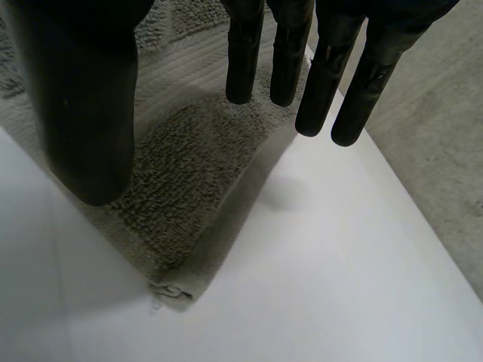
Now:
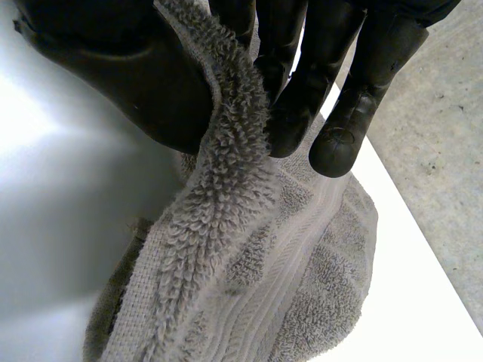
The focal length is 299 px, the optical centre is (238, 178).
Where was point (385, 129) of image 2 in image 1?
[414, 159]
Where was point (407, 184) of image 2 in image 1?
[449, 228]
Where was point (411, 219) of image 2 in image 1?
[459, 274]
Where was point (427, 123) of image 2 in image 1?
[470, 151]
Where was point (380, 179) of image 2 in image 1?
[414, 222]
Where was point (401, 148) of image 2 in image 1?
[438, 183]
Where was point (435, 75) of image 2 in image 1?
[476, 91]
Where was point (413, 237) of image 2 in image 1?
[466, 302]
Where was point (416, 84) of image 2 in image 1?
[452, 104]
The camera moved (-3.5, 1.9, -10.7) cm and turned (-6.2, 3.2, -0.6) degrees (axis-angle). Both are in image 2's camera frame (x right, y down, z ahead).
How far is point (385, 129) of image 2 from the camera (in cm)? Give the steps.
Match in image 1: (414, 159)
Lens distortion: small
With the camera's turn undone = (414, 159) rotated by (6.2, -3.2, 0.6) degrees = (395, 129)
Disparity in x = 395 - 385 = 10 px
Pixels from centre = 395 - 238 = 157 px
Depth = (focal length * move right - pixels from centre * move ahead) / disparity = (299 * (-3.5) - 157 * (-10.7)) / 10 = (-1046.5 - (-1679.9)) / 10 = 633.4 / 10 = 63.3 cm
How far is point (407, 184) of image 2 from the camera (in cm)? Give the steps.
Match in image 1: (449, 228)
Lens distortion: small
With the camera's turn undone = (449, 228) rotated by (6.2, -3.2, 0.6) degrees = (422, 196)
Disparity in x = 422 - 407 = 15 px
Pixels from centre = 422 - 238 = 184 px
Depth = (focal length * move right - pixels from centre * move ahead) / disparity = (299 * (-3.5) - 184 * (-10.7)) / 15 = (-1046.5 - (-1968.8)) / 15 = 922.3 / 15 = 61.5 cm
